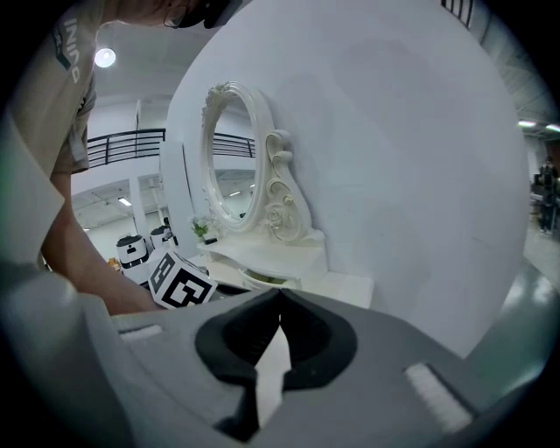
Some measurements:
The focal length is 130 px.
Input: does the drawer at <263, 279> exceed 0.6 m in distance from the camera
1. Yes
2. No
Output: 2
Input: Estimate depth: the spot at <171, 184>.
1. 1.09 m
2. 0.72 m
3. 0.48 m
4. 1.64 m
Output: 1
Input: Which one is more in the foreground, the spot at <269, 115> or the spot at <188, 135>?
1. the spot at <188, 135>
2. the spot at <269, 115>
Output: 2
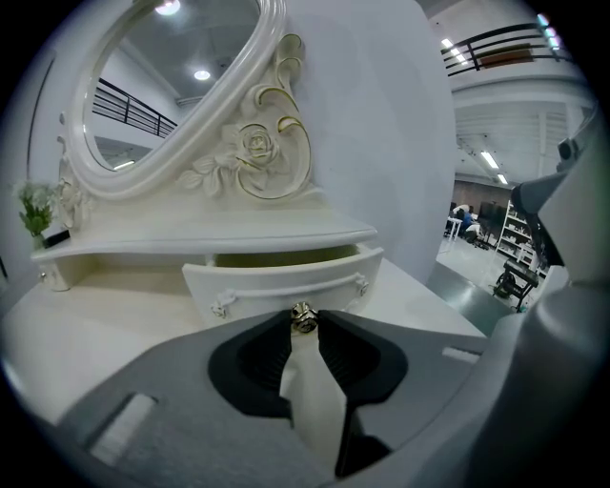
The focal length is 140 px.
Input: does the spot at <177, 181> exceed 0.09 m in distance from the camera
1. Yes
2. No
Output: 1
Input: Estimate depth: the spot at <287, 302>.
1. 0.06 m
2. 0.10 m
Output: 2
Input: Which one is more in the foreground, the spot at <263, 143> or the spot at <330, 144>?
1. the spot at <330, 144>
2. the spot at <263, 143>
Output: 2
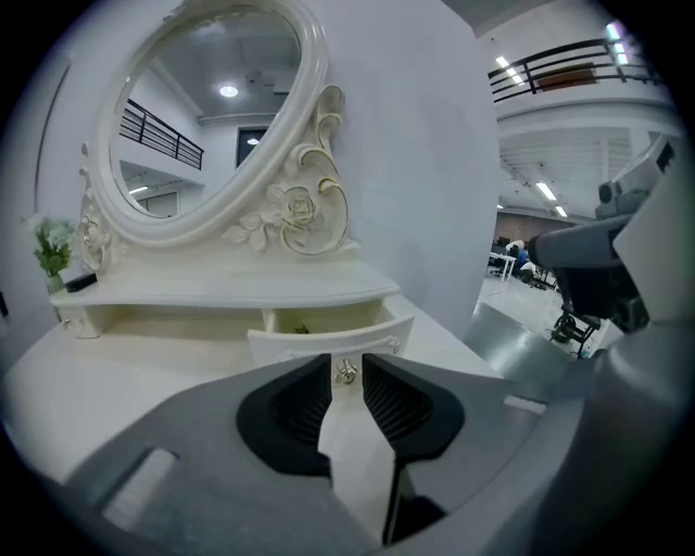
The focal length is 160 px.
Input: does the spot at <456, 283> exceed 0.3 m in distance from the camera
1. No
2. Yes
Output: 2
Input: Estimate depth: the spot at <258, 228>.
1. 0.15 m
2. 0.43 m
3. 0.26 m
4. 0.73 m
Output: 3
